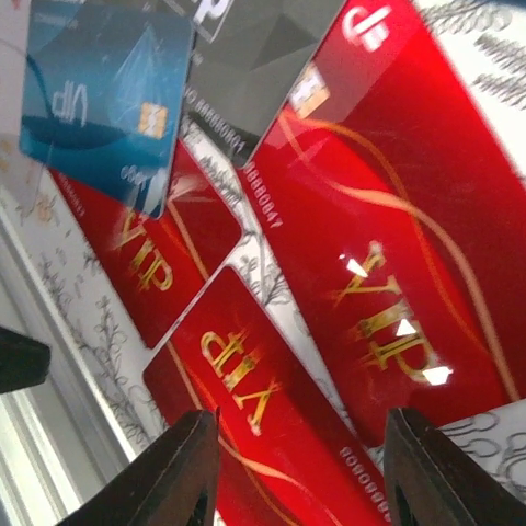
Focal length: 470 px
**Question:** Quick one, camera's view: which side of the blue card near (110, 52) is farther from the gripper, left or right?
**Answer:** left

**Question:** To set a block down between the blue card near (110, 52) and the red card near (300, 477) in the image, which side of the blue card near (110, 52) should it go on, right or left?
**Answer:** right

**Question:** Suppose a haze effect is added that grows stronger toward the top of the picture; which of the black VIP card near (259, 38) or the red card near (300, 477) looks hazier?
**Answer:** the black VIP card

**Question:** Zoomed in at the top of this image and scrolling down, which of the red card near (300, 477) or the black VIP card near (259, 38) comes into view first?
**Answer:** the black VIP card

